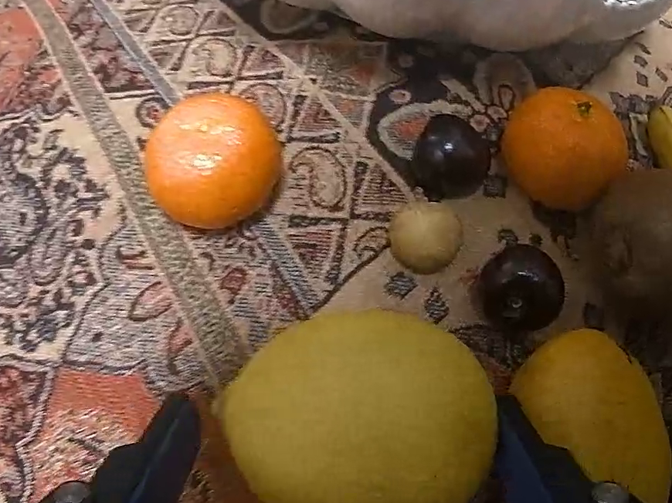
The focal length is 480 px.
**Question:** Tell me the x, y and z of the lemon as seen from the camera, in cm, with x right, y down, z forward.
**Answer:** (0.4, 2.7, 8.7)

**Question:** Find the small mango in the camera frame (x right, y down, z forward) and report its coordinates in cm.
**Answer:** (6.3, 3.4, 10.0)

